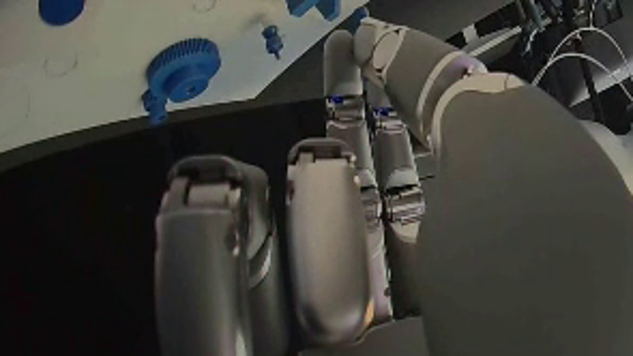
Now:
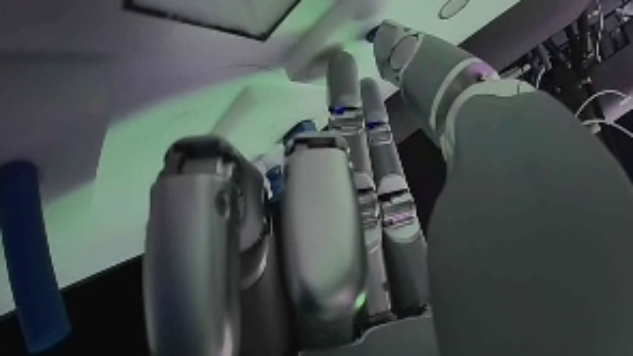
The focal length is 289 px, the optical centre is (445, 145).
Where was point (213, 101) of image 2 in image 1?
out of view
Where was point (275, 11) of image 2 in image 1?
out of view
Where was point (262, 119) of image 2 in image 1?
out of view
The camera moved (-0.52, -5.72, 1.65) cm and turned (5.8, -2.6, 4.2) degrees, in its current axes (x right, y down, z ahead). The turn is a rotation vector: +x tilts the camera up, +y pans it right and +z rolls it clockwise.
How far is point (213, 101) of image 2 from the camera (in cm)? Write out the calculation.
Match in image 1: out of view, so can't triangulate
Depth ≈ 9.9 cm
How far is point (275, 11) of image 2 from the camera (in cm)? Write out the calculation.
Match in image 1: out of view, so can't triangulate
Depth ≈ 6.2 cm
